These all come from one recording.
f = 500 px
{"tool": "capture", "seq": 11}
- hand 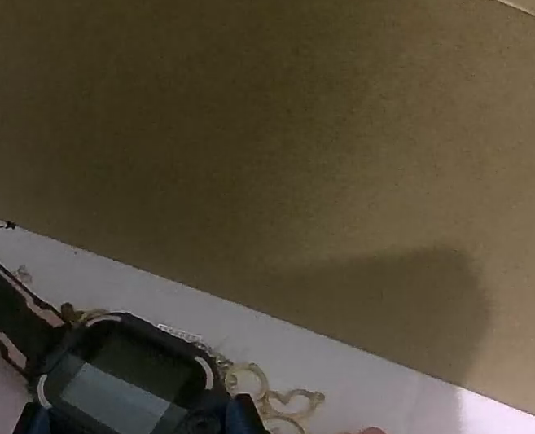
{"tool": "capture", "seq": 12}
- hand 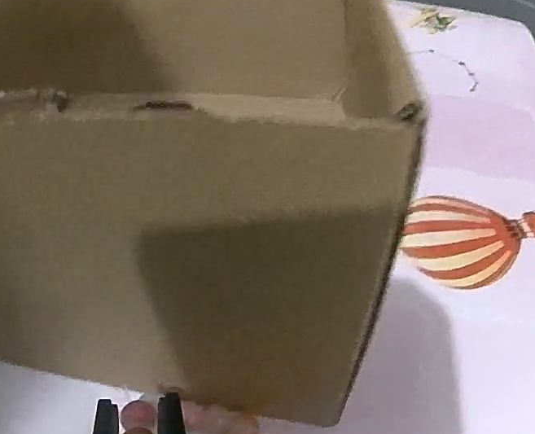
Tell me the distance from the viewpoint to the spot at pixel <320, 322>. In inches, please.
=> 4.6 inches
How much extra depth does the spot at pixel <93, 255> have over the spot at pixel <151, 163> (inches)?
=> 0.8 inches
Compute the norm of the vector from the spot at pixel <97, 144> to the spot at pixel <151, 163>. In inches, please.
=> 0.4 inches
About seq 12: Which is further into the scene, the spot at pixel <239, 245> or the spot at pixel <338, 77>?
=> The spot at pixel <338, 77>
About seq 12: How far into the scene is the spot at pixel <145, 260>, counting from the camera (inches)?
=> 4.3 inches
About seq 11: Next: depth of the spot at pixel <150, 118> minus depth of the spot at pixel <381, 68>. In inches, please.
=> 1.1 inches
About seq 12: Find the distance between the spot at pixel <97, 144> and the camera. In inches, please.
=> 3.4 inches
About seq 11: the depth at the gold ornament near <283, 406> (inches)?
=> 5.5 inches
